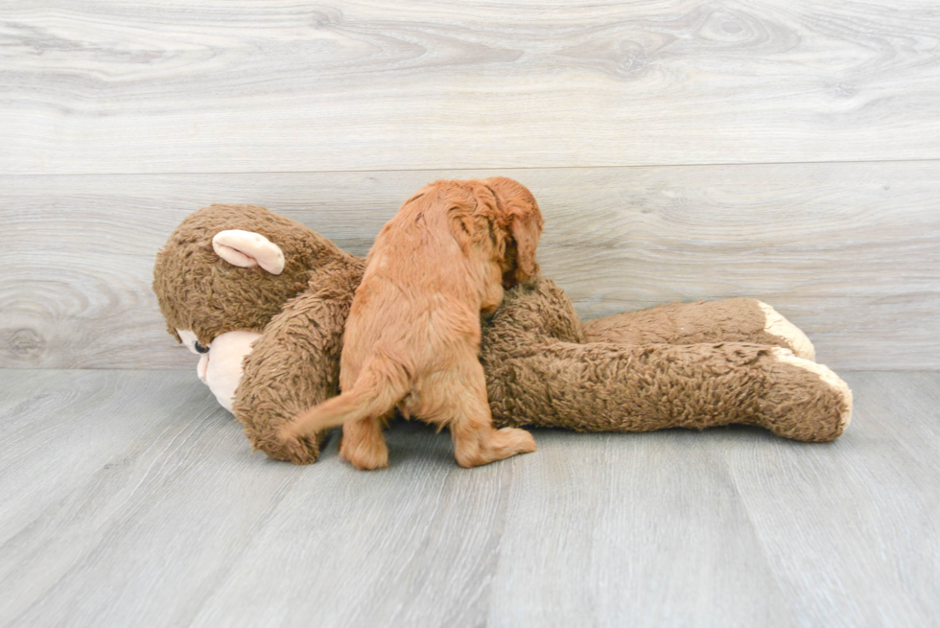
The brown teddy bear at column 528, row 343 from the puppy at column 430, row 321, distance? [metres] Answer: 0.138
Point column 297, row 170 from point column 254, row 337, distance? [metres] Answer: 0.225
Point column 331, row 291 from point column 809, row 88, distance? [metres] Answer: 0.562
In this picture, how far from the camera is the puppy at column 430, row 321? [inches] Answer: 34.5
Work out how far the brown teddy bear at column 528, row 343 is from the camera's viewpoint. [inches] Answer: 38.3
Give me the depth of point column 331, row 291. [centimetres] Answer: 98.8
